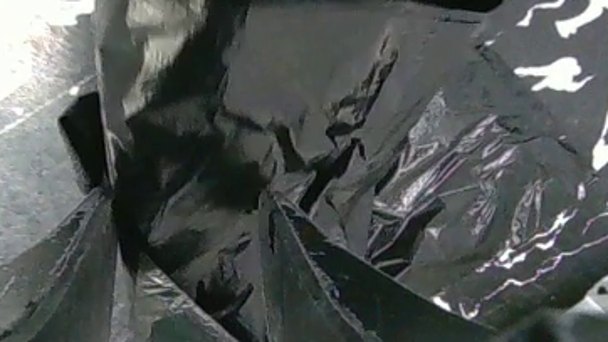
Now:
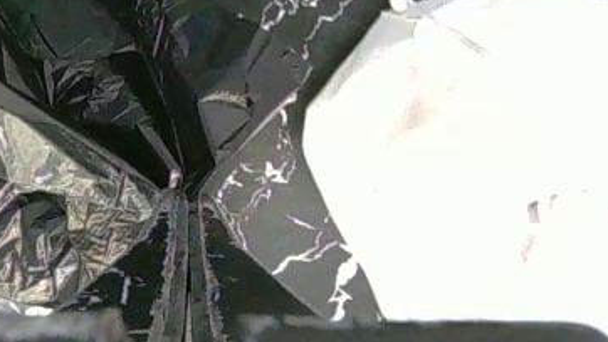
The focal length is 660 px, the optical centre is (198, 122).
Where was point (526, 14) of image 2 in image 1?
out of view
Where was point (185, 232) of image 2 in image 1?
on the gripper
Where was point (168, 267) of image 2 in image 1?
on the gripper
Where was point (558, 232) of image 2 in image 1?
out of view
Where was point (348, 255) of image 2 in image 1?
out of view
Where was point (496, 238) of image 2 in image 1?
out of view
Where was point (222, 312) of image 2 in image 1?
on the gripper
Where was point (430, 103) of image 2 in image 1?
out of view
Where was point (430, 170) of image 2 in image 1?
out of view
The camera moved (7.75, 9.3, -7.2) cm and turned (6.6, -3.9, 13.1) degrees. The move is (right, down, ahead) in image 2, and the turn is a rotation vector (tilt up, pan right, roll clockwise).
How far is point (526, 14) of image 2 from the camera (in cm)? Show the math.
Same point in image 1: out of view, so can't triangulate
Depth by eye ~ 21.5 cm
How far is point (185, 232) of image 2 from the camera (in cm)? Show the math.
Same point in image 1: it moves with the camera, so can't triangulate
Depth by eye ~ 11.6 cm
